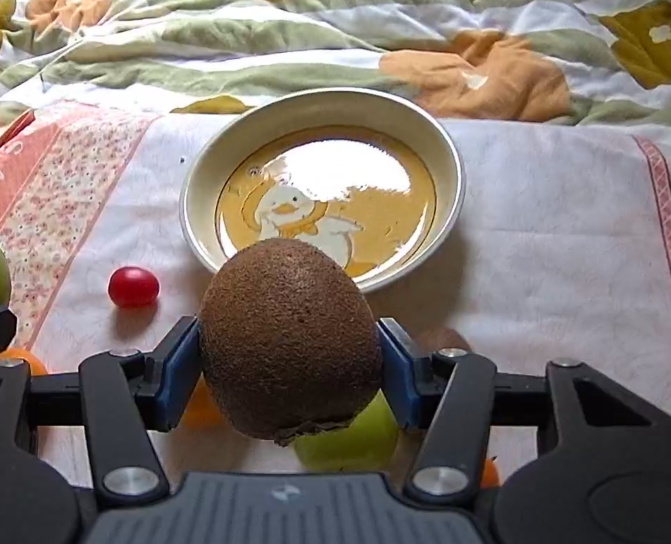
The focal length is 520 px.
The point at (277, 410) — depth? (in metres)
Answer:
0.117 m
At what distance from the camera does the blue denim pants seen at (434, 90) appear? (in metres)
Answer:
I can't find the blue denim pants in this picture.
Find the towel and give the pixel.
Answer:
(559, 223)
Give the pixel coordinates of a brown kiwi.
Answer:
(291, 342)
How far does the camera sit from the duck plate seen at (446, 166)? (in metres)
Answer:
0.365 m
How far does the camera sit from the point at (7, 135)? (in metres)
Answer:
0.487 m
Find a red tomato and give the pixel.
Answer:
(133, 287)
